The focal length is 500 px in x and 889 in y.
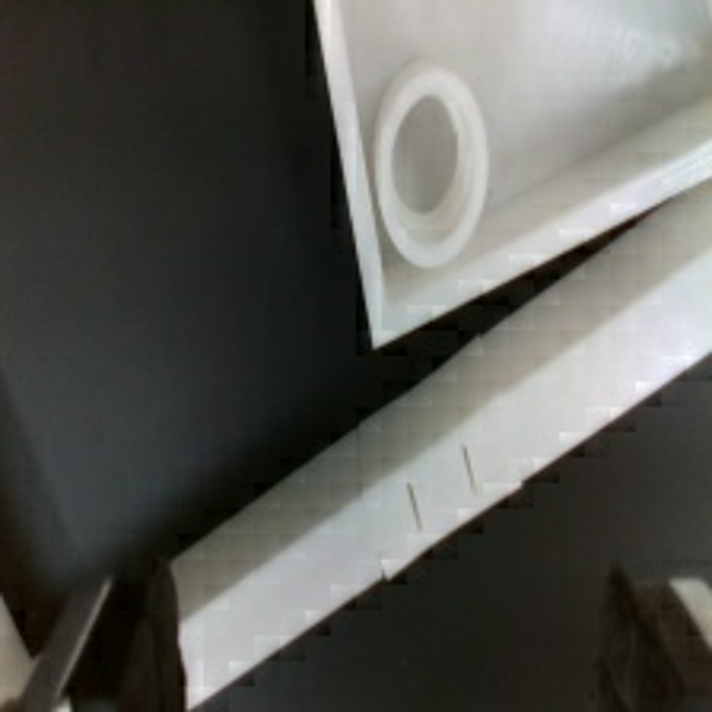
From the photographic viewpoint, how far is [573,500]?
209 millimetres

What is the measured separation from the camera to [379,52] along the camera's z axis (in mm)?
168

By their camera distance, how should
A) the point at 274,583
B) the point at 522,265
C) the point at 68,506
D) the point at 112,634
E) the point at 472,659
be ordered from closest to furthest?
the point at 112,634 → the point at 522,265 → the point at 274,583 → the point at 68,506 → the point at 472,659

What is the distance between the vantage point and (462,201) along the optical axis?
0.158 meters

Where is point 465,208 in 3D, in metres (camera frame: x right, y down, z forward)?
(0.032, -0.025, 0.155)

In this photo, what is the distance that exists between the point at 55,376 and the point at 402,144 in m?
0.138

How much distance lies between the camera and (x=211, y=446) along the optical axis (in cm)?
19.8

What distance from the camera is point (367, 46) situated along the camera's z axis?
167mm

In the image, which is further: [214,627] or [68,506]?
[68,506]

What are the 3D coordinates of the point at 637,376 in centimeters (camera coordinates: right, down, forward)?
(9.2, 0.5, 16.9)

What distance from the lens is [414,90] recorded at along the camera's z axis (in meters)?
0.146

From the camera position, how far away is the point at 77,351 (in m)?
0.188

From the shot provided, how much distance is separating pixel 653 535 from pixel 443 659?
0.308 ft

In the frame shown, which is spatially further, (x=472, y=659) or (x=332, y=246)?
(x=472, y=659)

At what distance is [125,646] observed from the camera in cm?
7.3

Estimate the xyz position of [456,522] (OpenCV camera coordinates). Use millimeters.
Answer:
(33, 34, 176)

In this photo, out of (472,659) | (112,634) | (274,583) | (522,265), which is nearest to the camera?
(112,634)

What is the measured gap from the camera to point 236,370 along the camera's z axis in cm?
19.2

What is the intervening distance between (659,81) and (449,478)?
0.350 feet

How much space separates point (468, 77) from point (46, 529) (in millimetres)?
191

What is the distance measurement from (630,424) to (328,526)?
124 millimetres

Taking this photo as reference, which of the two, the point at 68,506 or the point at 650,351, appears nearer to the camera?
the point at 650,351

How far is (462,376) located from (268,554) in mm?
79
